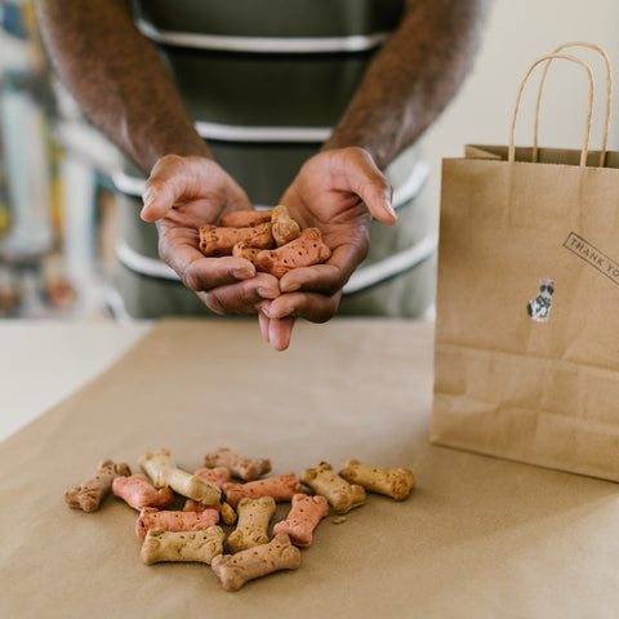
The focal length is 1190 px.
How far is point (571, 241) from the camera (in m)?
0.760
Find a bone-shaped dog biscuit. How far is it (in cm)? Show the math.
Position in the image: (255, 562)
Edges: (216, 574), (298, 550)
Size in the image = sqrt((298 - 216)^2 + (574 - 550)^2) = 85 px
Real size: about 4.9 cm
Distance from the camera = focal length * real size / size in the image = 1190 * 4.9 / 85 = 68.6 cm
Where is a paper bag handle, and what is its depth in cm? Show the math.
Position in the image: (608, 97)
Edges: (535, 161), (586, 43)
Size in the image = sqrt((586 - 535)^2 + (161 - 43)^2) = 129 px
Real size: about 7.8 cm
Distance from the camera = focal length * real size / size in the image = 1190 * 7.8 / 129 = 72.0 cm
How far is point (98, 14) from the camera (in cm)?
100.1
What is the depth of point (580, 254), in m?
0.759
